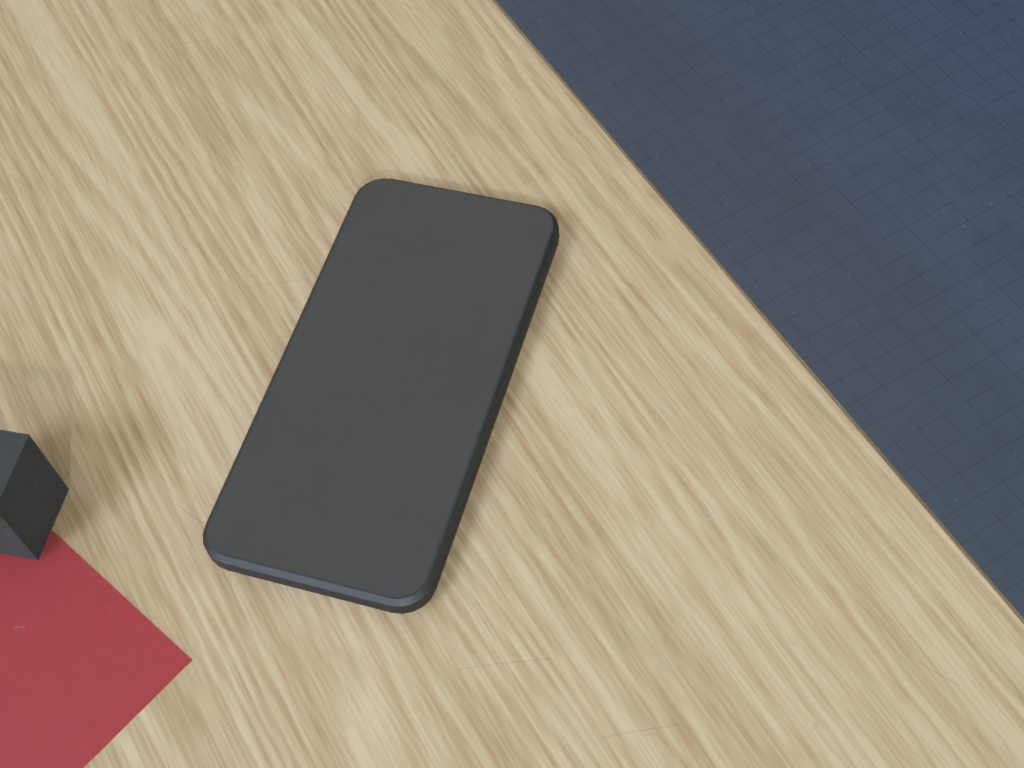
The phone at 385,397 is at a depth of 16.6 inches.
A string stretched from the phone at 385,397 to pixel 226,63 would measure 6.5 inches.
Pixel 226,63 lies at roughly 20.2 inches from the camera.
